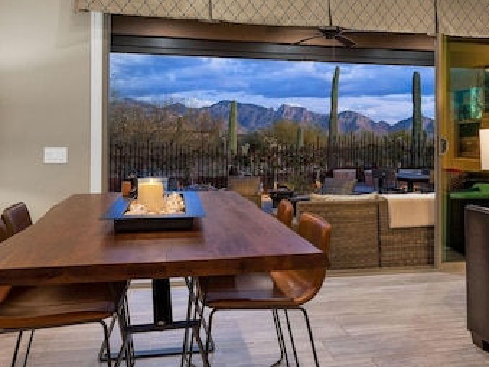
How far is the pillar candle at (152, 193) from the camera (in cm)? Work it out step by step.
Edge pixels: (150, 177), (150, 212)
Actual size ≈ 13.4 cm
Apparent size = 212 - 177 = 35 px
Focal length ≈ 500 px
Distance = focal length · actual size / apparent size = 500 · 13.4 / 35 = 191.4 cm
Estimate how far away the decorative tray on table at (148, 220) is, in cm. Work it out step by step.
Edge pixels: (104, 217), (203, 208)
Actual size ≈ 34.9 cm
Apparent size = √((203 - 104)² + (217 - 208)²) = 99 px
Distance = focal length · actual size / apparent size = 500 · 34.9 / 99 = 176.3 cm
